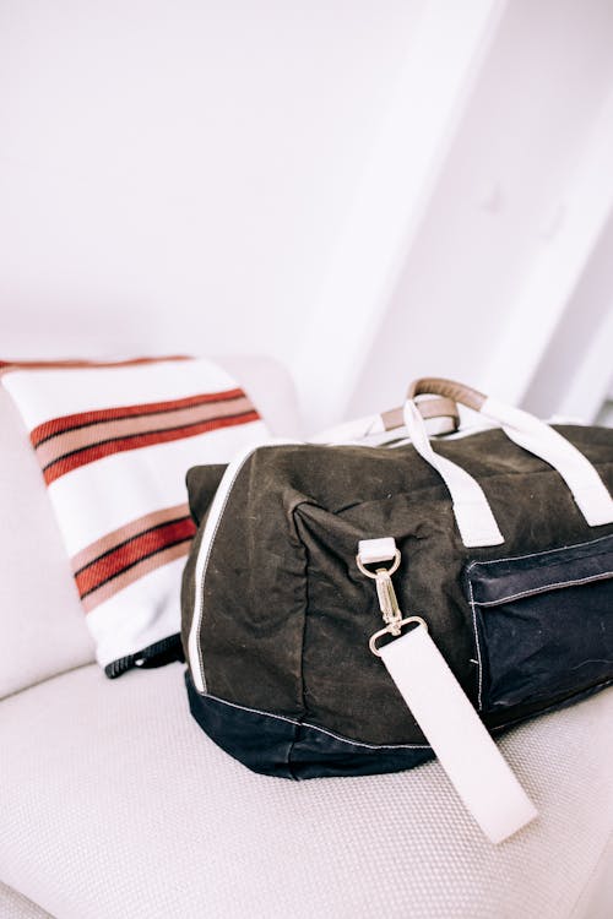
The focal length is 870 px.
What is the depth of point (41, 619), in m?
0.845
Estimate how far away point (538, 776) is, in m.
0.752
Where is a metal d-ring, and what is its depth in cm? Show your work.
Pixel: (394, 631)
Edge pixels: (368, 645), (421, 616)
Size in the image = sqrt((421 - 368)^2 + (645 - 616)^2) = 60 px
Physical size ≈ 4.8 cm
Depth = focal length * physical size / size in the image = 870 * 4.8 / 60 = 69.6 cm
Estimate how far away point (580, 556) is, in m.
0.811
